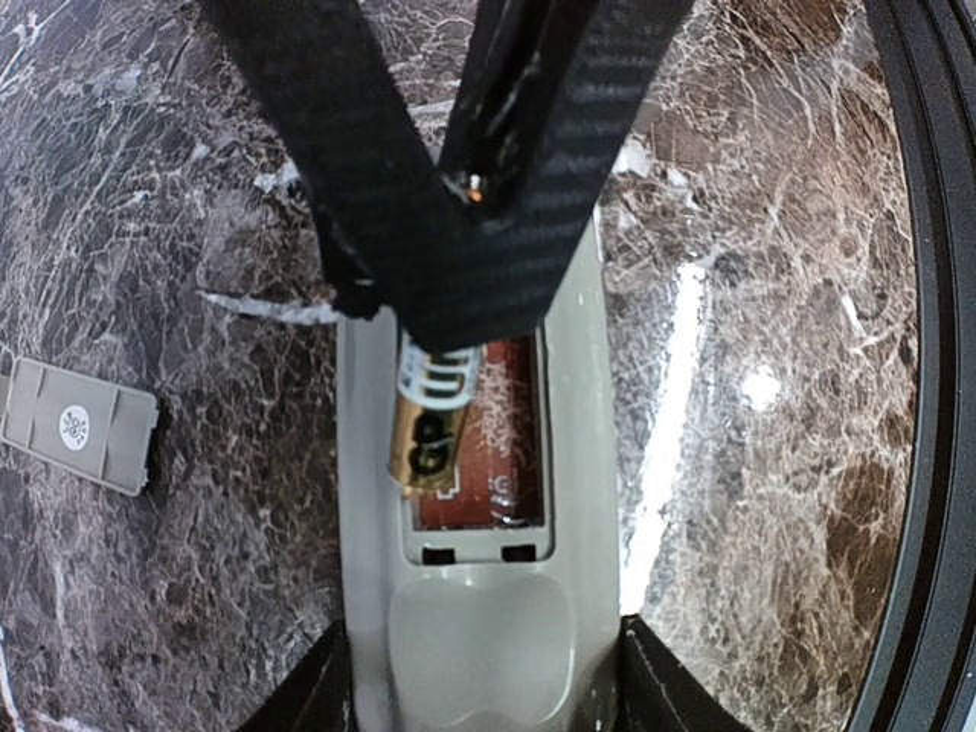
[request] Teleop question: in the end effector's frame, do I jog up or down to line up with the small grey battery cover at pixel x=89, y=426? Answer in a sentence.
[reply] To aim directly at the small grey battery cover at pixel x=89, y=426, the end effector must shift, in its own frame, up.
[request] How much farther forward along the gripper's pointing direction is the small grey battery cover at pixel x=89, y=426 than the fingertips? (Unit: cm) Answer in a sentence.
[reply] Projected onto the approach axis, the distance from the fingertips to the small grey battery cover at pixel x=89, y=426 comes to 2.4cm.
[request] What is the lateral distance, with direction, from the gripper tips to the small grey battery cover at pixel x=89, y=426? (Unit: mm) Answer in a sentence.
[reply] The off-center distance of the small grey battery cover at pixel x=89, y=426 from the gripper centerline is 95mm to the left.
